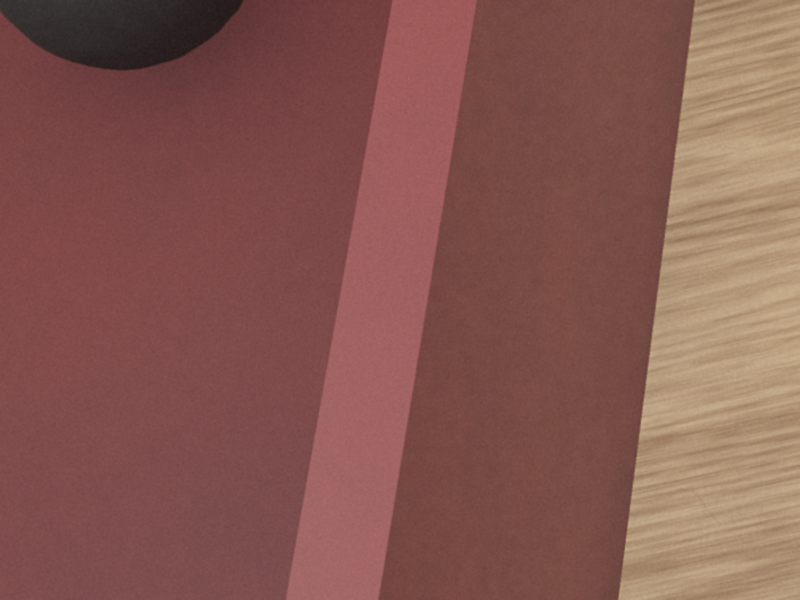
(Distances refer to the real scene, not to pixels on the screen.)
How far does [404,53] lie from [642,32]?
0.442 ft

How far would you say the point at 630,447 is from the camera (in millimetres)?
460

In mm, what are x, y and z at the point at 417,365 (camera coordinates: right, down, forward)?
(2, 9, 302)

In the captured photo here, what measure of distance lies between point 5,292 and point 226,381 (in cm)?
6.0

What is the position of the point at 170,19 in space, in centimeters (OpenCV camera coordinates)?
(-5.0, -6.1, 48.8)

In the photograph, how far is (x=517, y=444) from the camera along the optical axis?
1.188 feet

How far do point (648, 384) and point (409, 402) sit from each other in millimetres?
181

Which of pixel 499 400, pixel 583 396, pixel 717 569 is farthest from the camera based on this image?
pixel 717 569

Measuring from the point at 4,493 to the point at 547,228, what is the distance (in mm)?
177

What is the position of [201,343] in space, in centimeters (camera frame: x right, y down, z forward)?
(-4.4, 1.0, 49.9)

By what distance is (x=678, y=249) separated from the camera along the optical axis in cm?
48.3

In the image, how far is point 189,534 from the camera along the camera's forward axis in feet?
1.58

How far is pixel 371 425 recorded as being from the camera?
11.82 inches

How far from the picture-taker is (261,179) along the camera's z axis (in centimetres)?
51.1

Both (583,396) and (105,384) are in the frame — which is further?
(105,384)

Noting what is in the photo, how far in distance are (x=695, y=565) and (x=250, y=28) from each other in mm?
167

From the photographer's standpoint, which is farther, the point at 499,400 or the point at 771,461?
the point at 771,461

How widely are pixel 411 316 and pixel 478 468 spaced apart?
42 mm

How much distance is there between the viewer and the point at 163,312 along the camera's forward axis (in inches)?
19.86

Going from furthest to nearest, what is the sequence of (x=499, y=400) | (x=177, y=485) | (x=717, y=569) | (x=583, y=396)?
(x=177, y=485), (x=717, y=569), (x=583, y=396), (x=499, y=400)

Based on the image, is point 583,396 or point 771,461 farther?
point 771,461

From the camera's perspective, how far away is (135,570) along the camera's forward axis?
0.48 metres

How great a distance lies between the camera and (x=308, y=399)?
488 mm
